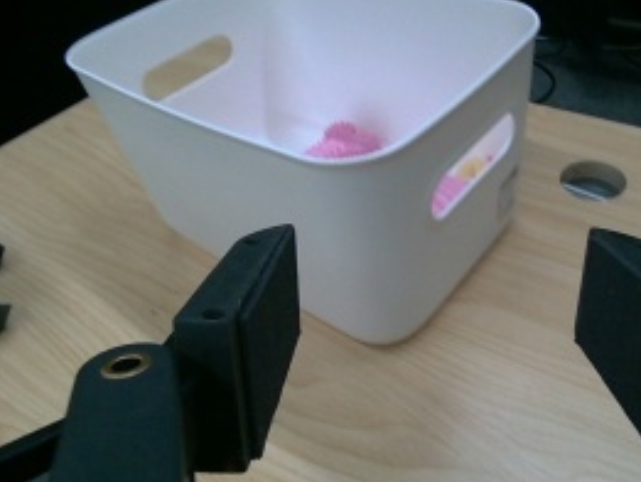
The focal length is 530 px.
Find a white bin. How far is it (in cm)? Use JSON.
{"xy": [396, 57], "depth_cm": 39.1}
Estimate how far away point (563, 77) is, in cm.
177.6
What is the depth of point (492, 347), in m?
0.318
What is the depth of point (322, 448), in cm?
28.6
